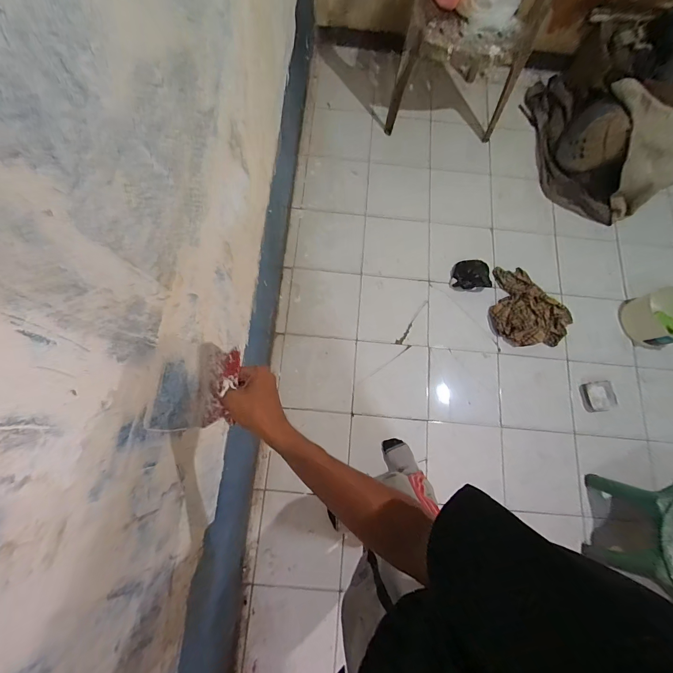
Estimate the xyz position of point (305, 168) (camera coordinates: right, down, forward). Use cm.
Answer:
(-15.8, -85.3, 172.0)

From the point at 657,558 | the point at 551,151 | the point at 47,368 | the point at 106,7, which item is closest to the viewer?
the point at 47,368

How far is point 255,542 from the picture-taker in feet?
4.078

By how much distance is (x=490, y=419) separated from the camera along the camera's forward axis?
4.657ft

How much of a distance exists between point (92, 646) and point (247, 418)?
293mm

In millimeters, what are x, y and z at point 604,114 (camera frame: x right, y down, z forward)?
(1243, -1032, 1577)

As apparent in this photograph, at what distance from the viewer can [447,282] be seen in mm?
1573

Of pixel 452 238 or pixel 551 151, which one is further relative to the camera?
pixel 551 151

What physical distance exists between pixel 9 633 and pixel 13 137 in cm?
37.6

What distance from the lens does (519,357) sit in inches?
58.79

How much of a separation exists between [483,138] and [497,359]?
1168mm

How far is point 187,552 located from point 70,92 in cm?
71.1

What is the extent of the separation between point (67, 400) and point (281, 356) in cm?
111.4

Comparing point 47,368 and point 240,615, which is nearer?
point 47,368

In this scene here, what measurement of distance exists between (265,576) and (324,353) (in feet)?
2.762

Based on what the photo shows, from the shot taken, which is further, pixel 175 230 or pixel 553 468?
pixel 553 468

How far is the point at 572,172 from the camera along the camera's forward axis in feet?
5.524

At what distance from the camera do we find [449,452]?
1.352 m

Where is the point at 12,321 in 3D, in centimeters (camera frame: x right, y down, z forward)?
(-23.6, -1.1, 24.8)

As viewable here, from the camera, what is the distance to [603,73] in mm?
1629

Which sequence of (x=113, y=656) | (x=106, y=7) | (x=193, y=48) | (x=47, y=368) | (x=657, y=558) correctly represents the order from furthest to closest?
(x=657, y=558) > (x=193, y=48) > (x=113, y=656) > (x=106, y=7) > (x=47, y=368)

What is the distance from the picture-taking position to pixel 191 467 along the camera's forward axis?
628 millimetres

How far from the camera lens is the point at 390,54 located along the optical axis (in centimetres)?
188.2
